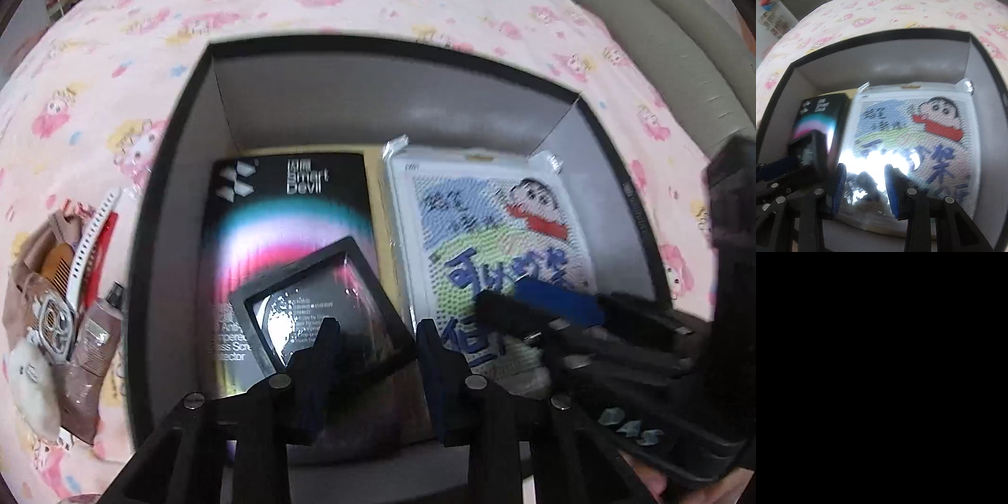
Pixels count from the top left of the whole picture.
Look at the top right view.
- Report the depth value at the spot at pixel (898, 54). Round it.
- 6 inches.
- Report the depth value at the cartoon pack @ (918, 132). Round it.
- 6 inches.
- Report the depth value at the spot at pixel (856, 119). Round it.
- 7 inches.
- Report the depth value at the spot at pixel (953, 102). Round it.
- 6 inches.
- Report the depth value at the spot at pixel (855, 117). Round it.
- 7 inches.
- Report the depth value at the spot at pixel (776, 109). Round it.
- 6 inches.
